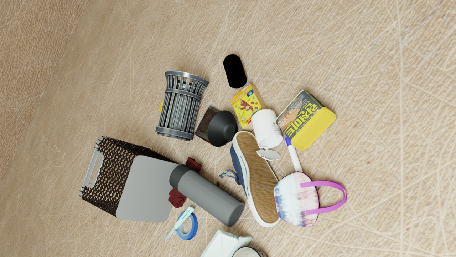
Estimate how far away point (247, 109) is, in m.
1.032
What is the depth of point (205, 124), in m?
1.146
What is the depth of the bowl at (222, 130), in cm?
108.6
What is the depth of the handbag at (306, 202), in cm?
82.0
